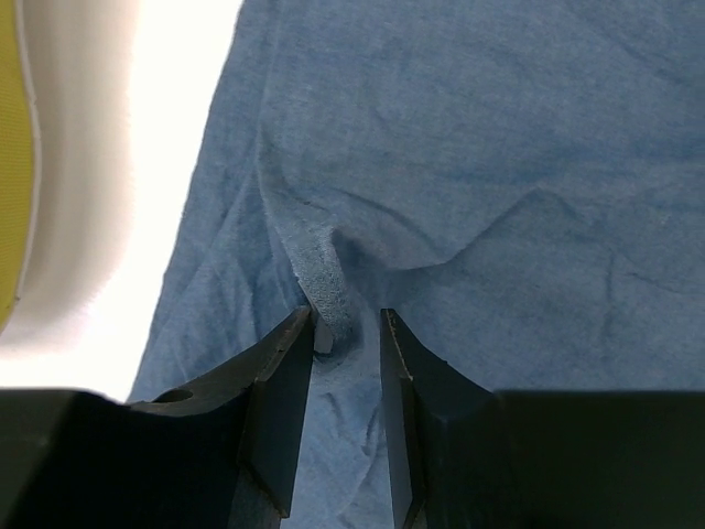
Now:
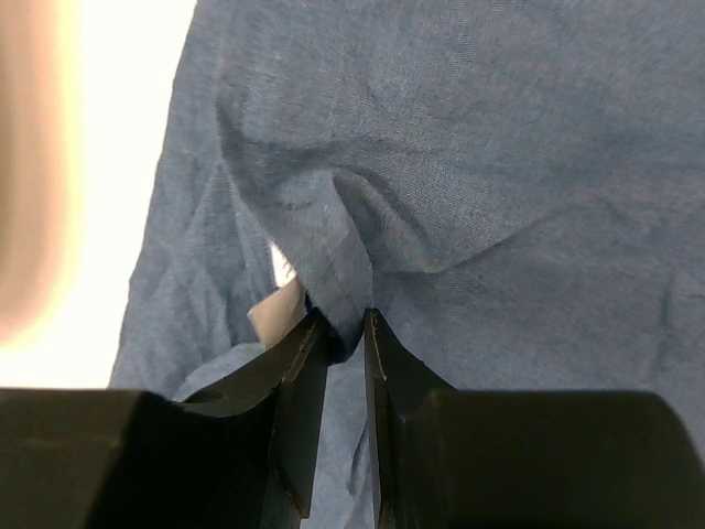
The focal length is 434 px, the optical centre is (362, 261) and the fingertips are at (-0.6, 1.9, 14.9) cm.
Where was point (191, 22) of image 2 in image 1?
[226, 59]
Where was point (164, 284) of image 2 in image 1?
[200, 275]
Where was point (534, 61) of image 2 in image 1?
[501, 94]
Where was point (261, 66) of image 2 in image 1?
[297, 95]
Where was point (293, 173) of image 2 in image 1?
[320, 178]
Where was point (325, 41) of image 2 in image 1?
[344, 77]
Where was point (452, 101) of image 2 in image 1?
[440, 124]
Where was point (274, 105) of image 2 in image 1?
[306, 123]
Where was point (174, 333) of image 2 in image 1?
[207, 318]
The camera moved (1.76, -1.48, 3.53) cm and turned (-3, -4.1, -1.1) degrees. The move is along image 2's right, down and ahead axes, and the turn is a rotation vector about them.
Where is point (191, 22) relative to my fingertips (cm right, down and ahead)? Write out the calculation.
Match in image 1: (226, 59)
Lens distortion: small
With the camera's turn undone = (226, 59) rotated by (3, 4.1, 1.1) degrees = (260, 33)
Disparity in x = 260 - 191 = 69 px
Pixels from centre = 260 - 362 = -102 px
Depth = (focal length * move right - pixels from centre * move ahead) / disparity = (434 * 1.76 - (-102) * 3.53) / 69 = (763.84 - (-360.06)) / 69 = 1123.9 / 69 = 16.3 cm
Right of the camera = (x - centre x) * depth / focal length = (191 - 362) * 16.3 / 434 = -6.4 cm
Down from the camera = (y - centre y) * depth / focal length = (22 - 261) * 16.3 / 434 = -9.0 cm
Offset = (right, down, depth) - fingertips = (-6.4, -9.0, 16.3) - (-0.6, 1.9, 14.9) = (-5.8, -10.9, 1.4) cm
Between the fingers? no
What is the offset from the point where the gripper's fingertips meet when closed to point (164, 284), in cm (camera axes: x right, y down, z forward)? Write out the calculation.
Match in image 1: (200, 275)
Lens distortion: small
With the camera's turn undone = (200, 275) rotated by (3, 4.1, 1.1) degrees = (235, 249)
Disparity in x = 235 - 164 = 71 px
Pixels from centre = 235 - 362 = -127 px
Depth = (focal length * move right - pixels from centre * move ahead) / disparity = (434 * 1.76 - (-127) * 3.53) / 71 = (763.84 - (-448.31)) / 71 = 1212.15 / 71 = 17.1 cm
Right of the camera = (x - centre x) * depth / focal length = (164 - 362) * 17.1 / 434 = -7.8 cm
Down from the camera = (y - centre y) * depth / focal length = (284 - 261) * 17.1 / 434 = 0.9 cm
Offset = (right, down, depth) - fingertips = (-7.8, 0.9, 17.1) - (-0.6, 1.9, 14.9) = (-7.2, -1.0, 2.2) cm
Between the fingers? no
